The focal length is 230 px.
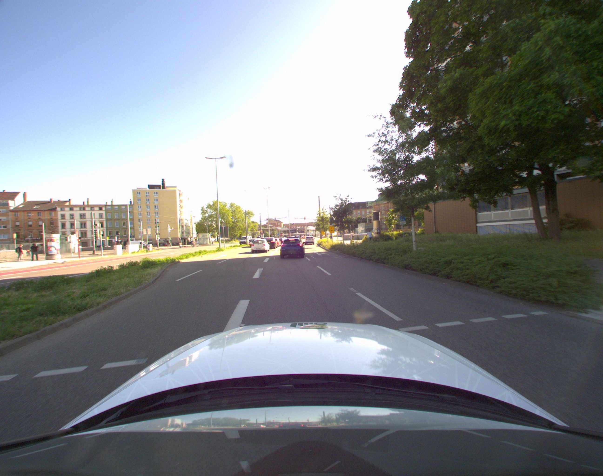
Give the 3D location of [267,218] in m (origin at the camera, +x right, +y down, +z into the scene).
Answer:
(-8.73, -4.18, 51.92)

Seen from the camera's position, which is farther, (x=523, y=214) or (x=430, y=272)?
(x=523, y=214)

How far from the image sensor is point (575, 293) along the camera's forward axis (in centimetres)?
442

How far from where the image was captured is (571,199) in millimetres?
18473

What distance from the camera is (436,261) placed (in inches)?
302

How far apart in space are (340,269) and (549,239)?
11967mm

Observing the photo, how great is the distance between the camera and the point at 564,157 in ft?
27.0

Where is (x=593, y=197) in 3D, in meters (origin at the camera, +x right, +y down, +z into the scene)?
(22.27, -3.00, 17.47)

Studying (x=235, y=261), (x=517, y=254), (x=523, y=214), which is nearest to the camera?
(x=517, y=254)

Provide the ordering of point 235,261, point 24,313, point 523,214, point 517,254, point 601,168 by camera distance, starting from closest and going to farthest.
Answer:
1. point 24,313
2. point 517,254
3. point 601,168
4. point 235,261
5. point 523,214

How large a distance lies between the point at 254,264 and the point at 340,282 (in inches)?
286

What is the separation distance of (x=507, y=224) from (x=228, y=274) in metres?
26.9

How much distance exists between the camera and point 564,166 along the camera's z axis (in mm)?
8162

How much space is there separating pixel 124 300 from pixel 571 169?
15.0 m

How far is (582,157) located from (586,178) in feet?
2.44

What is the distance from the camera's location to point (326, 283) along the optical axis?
7.41m

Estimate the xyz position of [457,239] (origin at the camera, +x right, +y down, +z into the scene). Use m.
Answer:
(12.75, 0.22, 19.00)

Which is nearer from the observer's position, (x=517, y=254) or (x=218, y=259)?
(x=517, y=254)

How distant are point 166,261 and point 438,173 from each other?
16.1m

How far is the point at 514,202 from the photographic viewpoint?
22.0 meters

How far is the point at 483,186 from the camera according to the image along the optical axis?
13067 millimetres

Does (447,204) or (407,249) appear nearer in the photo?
(407,249)

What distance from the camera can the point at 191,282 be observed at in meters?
8.17
